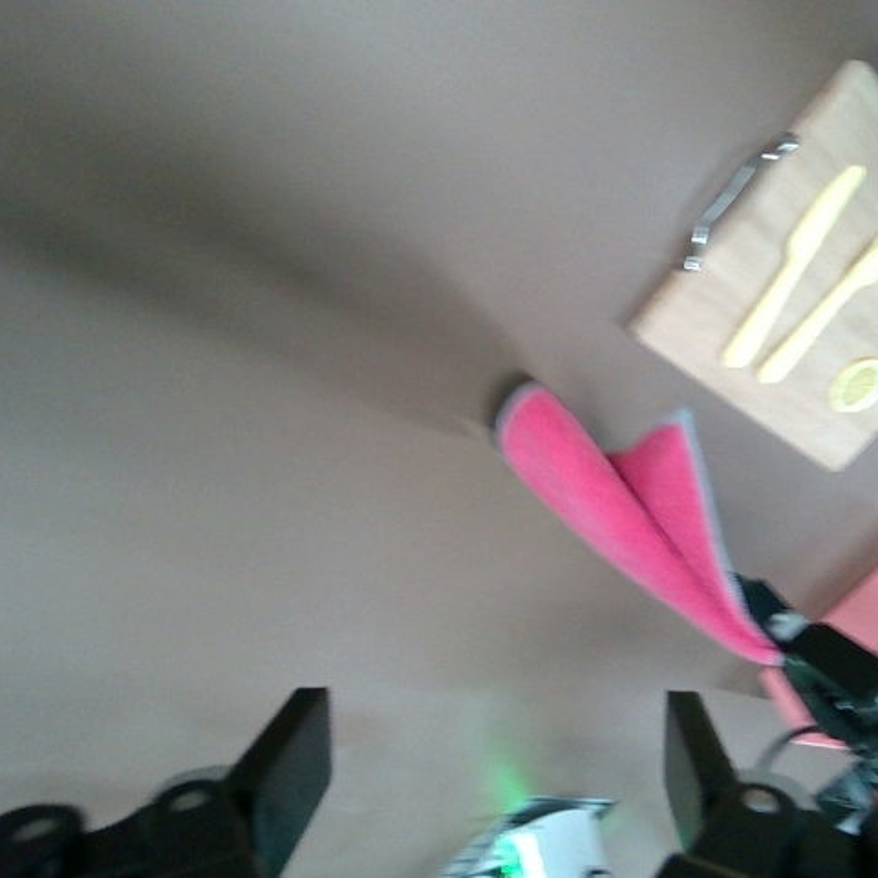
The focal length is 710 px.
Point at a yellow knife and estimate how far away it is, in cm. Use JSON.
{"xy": [827, 205], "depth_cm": 54.8}
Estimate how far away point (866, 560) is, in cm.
93.6
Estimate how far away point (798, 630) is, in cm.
37.0
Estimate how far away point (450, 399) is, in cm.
53.6
